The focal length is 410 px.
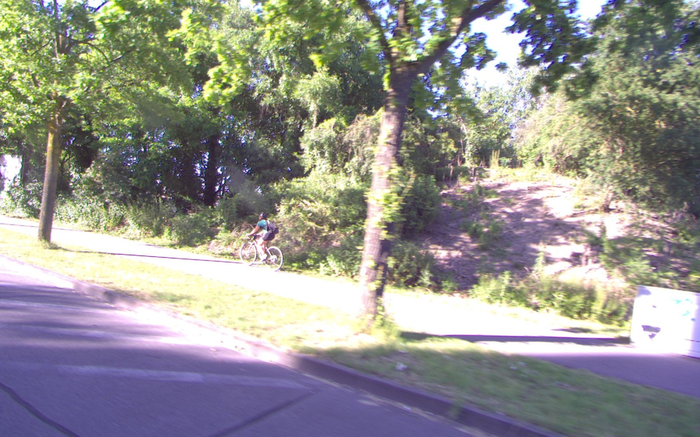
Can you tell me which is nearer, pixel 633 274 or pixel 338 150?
pixel 633 274

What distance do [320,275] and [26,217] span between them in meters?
19.3

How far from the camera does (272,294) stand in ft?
27.8

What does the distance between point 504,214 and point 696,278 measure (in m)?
5.92

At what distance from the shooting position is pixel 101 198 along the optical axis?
64.3ft

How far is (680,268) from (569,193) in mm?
6026

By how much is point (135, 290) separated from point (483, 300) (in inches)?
326

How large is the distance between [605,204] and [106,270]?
16886 millimetres

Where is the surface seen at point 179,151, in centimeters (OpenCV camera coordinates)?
(-920, -347, 2207)

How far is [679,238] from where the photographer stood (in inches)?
574

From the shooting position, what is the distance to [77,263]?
9.39 m

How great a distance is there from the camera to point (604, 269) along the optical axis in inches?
494

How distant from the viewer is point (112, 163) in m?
19.9

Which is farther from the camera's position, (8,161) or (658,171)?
(8,161)

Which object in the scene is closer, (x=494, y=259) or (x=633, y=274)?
(x=633, y=274)

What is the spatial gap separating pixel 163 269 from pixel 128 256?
7.50ft

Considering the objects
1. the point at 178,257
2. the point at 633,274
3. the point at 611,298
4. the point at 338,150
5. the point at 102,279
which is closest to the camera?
the point at 102,279

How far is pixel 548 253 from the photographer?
531 inches

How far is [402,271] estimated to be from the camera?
1167cm

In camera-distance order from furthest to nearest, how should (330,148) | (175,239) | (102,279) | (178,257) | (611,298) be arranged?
(330,148) → (175,239) → (178,257) → (611,298) → (102,279)

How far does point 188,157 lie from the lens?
75.0 feet

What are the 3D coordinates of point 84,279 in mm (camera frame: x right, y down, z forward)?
(-4966, 1093, 7466)

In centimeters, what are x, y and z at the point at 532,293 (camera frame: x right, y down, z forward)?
(512, 202, 1162)
